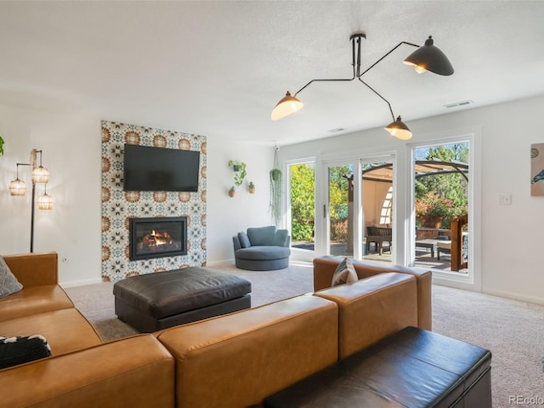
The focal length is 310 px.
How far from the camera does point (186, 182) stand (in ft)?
18.1

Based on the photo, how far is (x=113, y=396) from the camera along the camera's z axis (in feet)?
2.78

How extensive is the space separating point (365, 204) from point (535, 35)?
3.49 m

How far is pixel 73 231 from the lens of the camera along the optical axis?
14.5ft

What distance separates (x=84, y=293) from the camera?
401 cm

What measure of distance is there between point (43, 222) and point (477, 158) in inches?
234

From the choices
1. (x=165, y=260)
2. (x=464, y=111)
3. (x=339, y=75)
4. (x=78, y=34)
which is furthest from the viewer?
(x=165, y=260)

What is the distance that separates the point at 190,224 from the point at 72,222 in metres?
1.87

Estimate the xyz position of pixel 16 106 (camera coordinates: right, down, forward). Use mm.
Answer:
(-3320, -1263, 3956)

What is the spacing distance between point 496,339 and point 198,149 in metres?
5.02

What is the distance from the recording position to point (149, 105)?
157 inches

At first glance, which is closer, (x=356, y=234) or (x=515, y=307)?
(x=515, y=307)

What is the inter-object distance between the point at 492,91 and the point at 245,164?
4299mm

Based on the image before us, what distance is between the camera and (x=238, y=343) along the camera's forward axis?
1.11 m

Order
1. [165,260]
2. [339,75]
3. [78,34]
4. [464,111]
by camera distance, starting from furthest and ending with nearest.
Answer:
[165,260] → [464,111] → [339,75] → [78,34]

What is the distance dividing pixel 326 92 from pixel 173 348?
3248mm

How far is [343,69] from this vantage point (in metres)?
2.92

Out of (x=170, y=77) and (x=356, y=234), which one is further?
(x=356, y=234)

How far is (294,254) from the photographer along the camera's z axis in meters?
6.87

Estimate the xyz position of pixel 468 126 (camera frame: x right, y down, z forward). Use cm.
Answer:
(269, -106, 432)

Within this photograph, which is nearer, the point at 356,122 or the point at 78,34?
the point at 78,34

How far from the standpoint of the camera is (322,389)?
1.22 metres

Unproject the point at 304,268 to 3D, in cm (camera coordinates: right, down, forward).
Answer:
(58, 118, 570)
